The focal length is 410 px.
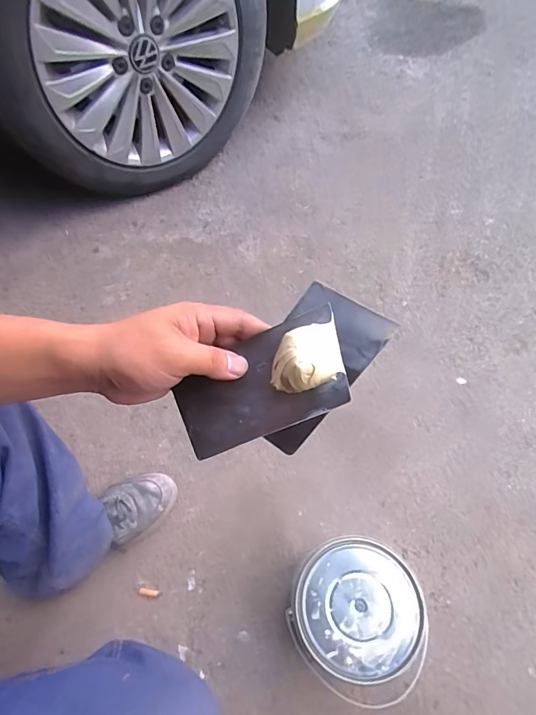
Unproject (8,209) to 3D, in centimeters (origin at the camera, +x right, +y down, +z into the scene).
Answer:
(-64.8, -35.7, 103.5)

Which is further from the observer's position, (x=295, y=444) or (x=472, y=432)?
(x=472, y=432)

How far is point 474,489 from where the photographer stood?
69.2 centimetres

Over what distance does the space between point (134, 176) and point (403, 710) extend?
1.182 meters

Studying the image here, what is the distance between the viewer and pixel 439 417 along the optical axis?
760 mm

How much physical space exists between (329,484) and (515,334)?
511 millimetres

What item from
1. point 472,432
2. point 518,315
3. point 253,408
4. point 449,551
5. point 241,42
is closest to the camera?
point 253,408

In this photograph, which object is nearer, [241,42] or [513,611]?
[513,611]

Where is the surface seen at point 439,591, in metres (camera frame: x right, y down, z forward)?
(0.266, 0.370, 0.615)

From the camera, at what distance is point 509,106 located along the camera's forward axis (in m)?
1.293

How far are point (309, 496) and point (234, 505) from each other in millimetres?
129

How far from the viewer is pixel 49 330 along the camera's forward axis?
278 mm

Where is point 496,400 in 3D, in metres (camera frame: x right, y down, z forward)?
(0.431, 0.090, 0.777)

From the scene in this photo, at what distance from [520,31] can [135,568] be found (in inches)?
80.71

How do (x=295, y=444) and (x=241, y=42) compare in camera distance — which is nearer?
(x=295, y=444)

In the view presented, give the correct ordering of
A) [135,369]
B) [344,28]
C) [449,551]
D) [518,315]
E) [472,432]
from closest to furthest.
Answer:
1. [135,369]
2. [449,551]
3. [472,432]
4. [518,315]
5. [344,28]

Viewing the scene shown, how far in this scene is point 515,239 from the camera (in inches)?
39.23

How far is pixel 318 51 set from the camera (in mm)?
1427

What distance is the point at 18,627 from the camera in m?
0.589

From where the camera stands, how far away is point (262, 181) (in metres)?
1.162

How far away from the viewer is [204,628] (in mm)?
593

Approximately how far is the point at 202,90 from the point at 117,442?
840 millimetres

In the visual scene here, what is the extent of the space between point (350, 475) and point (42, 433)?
483 millimetres
